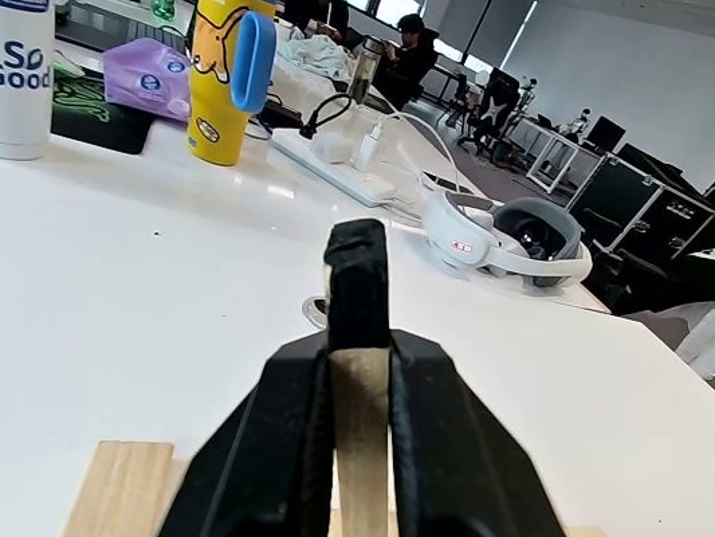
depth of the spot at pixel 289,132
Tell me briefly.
Close to 740 mm.
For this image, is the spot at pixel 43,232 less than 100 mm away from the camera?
No.
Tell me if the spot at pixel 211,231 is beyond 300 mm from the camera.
Yes.
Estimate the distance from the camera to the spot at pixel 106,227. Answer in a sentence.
It's 361 mm away.
